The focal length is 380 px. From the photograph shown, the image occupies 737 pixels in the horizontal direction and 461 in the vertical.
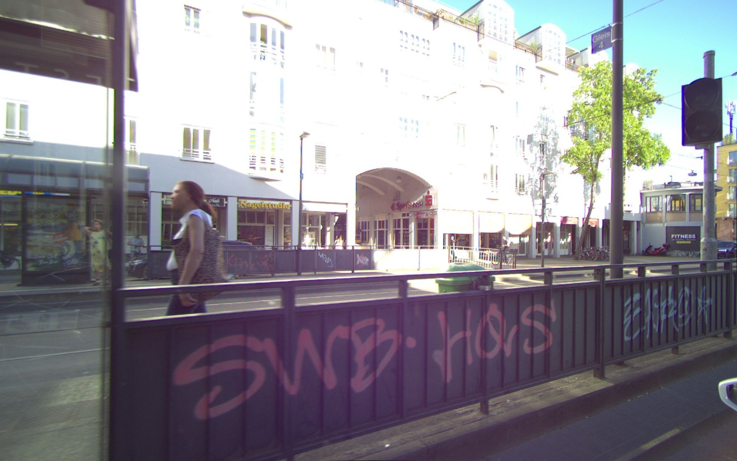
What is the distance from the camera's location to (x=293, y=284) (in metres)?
10.4

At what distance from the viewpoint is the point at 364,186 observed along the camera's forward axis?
111ft

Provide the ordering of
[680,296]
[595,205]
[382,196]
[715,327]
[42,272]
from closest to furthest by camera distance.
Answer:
[680,296] < [715,327] < [42,272] < [382,196] < [595,205]

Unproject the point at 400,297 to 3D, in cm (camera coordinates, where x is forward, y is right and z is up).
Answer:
(933, 73, -151)

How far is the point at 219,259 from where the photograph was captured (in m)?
2.71

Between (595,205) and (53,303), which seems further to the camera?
(595,205)

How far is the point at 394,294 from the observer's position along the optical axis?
967 cm

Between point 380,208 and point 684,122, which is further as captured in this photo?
point 380,208

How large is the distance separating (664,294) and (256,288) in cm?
842

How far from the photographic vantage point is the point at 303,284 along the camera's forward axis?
34.2 ft

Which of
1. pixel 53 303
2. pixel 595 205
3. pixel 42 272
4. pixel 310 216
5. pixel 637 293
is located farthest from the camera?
pixel 595 205

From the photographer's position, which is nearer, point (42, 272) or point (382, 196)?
point (42, 272)

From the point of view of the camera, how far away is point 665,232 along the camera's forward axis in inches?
1501

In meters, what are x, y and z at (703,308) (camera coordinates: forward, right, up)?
(4.52, 3.97, -0.86)

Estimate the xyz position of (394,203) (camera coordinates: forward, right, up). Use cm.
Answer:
(2987, 182, 224)

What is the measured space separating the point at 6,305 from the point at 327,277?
6849 mm

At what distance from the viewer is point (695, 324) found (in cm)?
433

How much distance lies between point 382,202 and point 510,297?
74.2ft

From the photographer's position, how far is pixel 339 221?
38229mm

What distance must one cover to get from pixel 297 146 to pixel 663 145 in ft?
98.0

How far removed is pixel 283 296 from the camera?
9.12 meters

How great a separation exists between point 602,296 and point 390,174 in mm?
25240

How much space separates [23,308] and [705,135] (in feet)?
37.2
